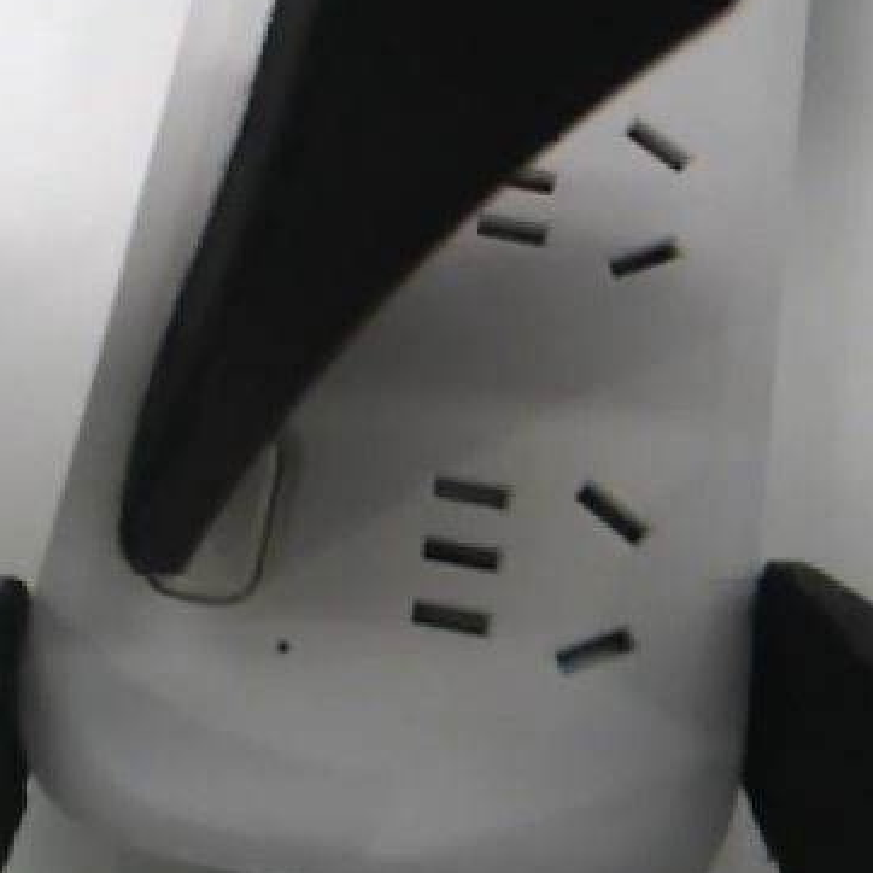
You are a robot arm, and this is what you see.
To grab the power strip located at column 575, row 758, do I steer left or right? right
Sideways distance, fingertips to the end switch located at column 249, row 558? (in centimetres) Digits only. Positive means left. +1.4
